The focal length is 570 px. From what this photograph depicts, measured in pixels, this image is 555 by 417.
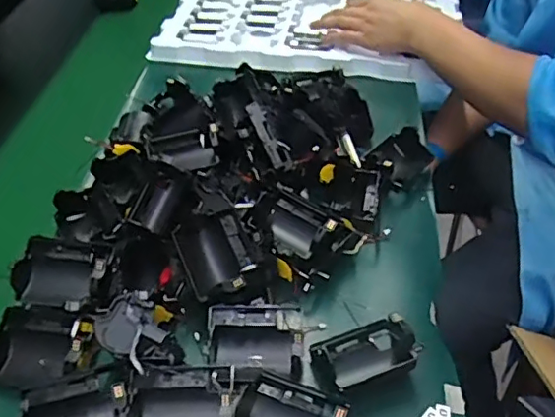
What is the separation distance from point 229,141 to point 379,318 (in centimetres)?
25.1

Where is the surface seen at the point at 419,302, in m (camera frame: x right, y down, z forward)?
(0.121, 0.080, 0.483)

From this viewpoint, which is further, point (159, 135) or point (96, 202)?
point (159, 135)

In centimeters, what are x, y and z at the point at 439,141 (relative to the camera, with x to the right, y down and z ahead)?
(29.4, -12.2, 103.8)

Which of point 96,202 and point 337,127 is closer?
point 96,202

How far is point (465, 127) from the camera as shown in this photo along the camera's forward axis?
0.958 metres

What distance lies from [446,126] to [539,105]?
1.422ft

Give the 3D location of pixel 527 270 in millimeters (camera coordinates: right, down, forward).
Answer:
(314, 78, 712)

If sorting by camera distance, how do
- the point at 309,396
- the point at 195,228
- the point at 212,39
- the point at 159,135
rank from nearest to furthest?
the point at 309,396
the point at 195,228
the point at 159,135
the point at 212,39

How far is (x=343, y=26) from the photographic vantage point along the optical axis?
0.784 metres

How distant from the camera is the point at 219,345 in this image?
43.9 cm

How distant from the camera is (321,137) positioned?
56.5 cm

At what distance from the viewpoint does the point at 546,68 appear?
58.9cm

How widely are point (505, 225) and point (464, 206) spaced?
0.193m

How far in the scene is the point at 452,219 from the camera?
102.4 cm

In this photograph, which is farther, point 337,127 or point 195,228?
point 337,127

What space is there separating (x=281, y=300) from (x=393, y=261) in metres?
0.110

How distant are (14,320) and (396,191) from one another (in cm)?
37.4

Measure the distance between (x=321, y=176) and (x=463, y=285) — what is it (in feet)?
0.904

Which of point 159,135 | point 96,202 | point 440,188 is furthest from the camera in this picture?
point 440,188

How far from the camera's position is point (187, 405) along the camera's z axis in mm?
404

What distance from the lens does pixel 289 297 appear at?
50.1cm

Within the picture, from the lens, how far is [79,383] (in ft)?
1.331
